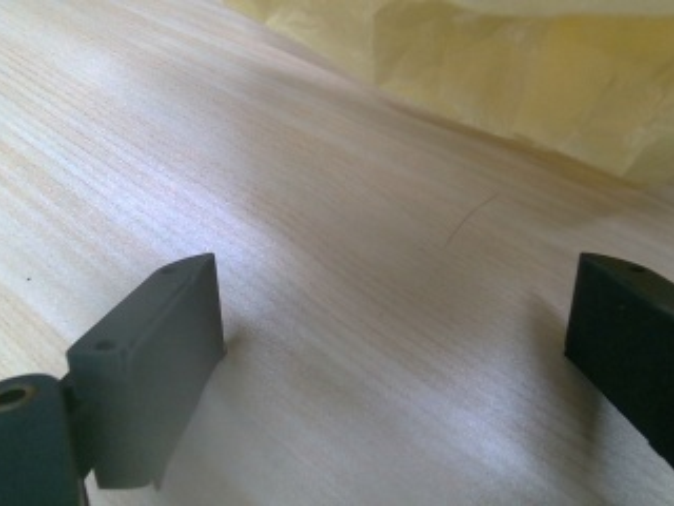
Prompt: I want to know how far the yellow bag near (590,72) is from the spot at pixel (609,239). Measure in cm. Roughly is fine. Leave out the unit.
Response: 5

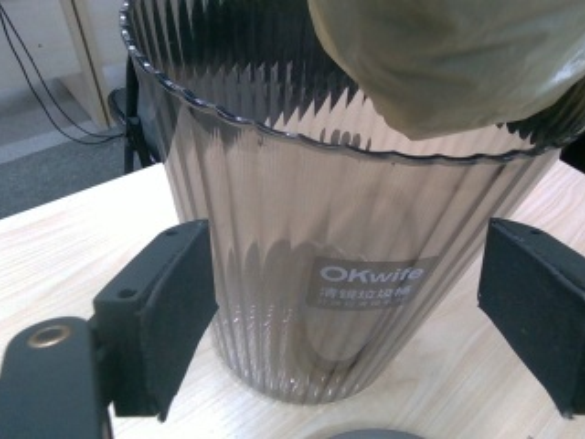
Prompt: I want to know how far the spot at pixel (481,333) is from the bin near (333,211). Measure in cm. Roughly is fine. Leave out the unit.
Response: 30

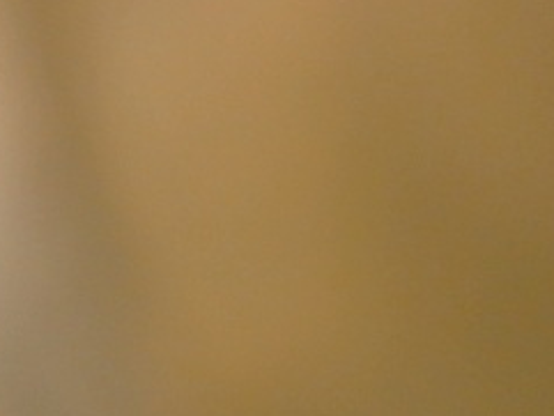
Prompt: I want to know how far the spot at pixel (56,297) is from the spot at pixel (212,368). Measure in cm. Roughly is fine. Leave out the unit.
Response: 2

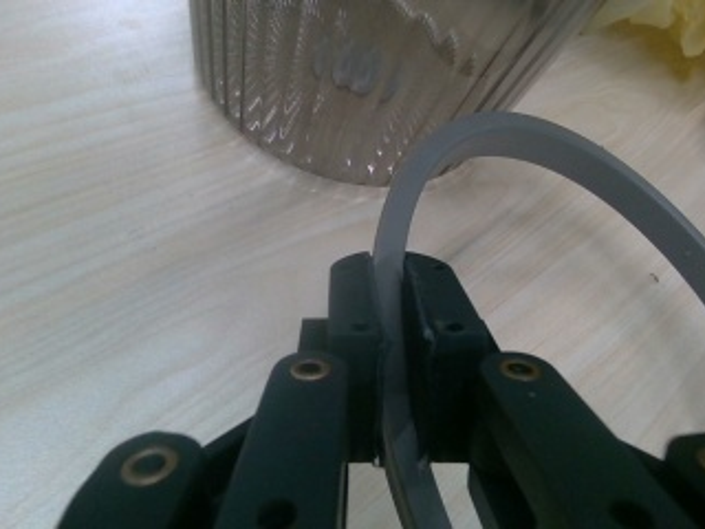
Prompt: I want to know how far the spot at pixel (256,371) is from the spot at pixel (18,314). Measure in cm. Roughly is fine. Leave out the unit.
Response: 9

